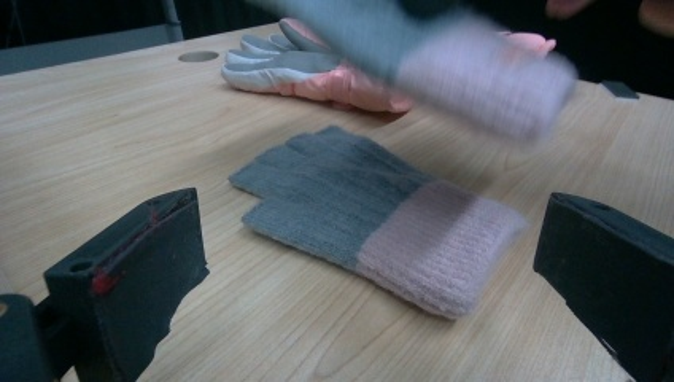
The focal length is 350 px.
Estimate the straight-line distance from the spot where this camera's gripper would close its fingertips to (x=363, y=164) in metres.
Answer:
0.11

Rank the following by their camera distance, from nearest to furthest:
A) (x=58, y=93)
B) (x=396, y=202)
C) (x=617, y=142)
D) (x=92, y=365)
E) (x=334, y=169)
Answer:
(x=92, y=365) → (x=396, y=202) → (x=334, y=169) → (x=617, y=142) → (x=58, y=93)

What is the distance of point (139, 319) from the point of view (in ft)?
0.23

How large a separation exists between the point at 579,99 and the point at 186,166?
1.198ft

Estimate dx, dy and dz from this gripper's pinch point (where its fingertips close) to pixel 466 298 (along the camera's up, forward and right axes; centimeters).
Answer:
(-3.5, 2.0, 4.0)

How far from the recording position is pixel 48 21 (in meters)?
1.20

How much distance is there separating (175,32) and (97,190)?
1.48 metres

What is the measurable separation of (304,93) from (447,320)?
23.0 centimetres

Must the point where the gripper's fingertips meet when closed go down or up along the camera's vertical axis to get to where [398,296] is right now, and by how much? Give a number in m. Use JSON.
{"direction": "down", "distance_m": 0.040}

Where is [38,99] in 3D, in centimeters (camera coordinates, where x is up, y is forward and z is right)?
(8.6, 32.2, -27.9)

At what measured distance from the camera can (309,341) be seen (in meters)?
0.13

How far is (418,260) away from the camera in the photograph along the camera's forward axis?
14.7cm

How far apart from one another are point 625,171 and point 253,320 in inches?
10.38

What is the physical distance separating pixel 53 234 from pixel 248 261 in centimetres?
10.7

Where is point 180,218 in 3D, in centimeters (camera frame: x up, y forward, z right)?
(-0.7, 8.3, -3.7)

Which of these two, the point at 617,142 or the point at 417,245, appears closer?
the point at 417,245

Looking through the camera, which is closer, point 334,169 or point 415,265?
point 415,265

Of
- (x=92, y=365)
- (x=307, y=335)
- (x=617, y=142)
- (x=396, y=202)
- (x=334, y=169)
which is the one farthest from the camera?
(x=617, y=142)

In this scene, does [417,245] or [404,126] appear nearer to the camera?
[417,245]

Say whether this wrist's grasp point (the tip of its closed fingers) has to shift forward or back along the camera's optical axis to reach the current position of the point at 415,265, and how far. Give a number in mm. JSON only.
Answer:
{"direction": "forward", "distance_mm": 32}

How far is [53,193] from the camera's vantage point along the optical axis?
0.21 metres

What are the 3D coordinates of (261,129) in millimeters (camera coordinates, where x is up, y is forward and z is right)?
(49, 278, -60)

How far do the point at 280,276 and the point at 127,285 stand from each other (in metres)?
0.10

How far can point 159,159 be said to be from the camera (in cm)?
23.9

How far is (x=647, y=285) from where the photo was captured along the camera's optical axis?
6.1 centimetres

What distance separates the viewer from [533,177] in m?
0.23

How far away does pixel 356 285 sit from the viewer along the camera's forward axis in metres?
0.16
